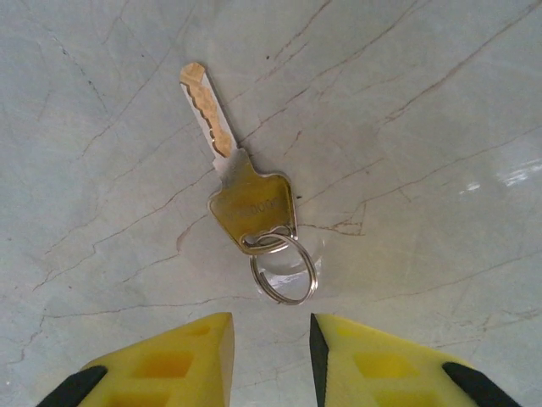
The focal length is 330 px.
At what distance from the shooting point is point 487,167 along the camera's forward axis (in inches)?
2.86

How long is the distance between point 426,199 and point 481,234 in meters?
0.02

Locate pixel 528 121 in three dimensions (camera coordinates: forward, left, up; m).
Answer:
(0.067, -0.053, 0.017)

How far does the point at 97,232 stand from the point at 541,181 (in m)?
0.13

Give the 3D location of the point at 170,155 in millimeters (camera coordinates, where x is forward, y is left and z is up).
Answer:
(92, 27, 14)

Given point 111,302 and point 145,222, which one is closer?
point 145,222

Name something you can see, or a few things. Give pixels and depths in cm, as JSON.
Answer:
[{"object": "table", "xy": [423, 84], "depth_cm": 6.8}, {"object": "key", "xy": [241, 198], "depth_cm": 9.0}]

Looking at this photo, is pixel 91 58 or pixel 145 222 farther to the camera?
pixel 145 222

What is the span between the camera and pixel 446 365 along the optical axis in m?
0.06

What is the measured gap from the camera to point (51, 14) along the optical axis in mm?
81

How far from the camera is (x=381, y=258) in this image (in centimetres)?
9.1

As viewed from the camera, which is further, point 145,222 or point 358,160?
point 145,222

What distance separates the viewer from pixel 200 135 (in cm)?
8.7

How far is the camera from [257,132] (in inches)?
3.25

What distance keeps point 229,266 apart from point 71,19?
7.8 centimetres

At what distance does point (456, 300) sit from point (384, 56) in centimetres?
6.7

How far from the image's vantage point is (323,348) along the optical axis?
74mm

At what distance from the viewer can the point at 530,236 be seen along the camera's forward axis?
77 millimetres
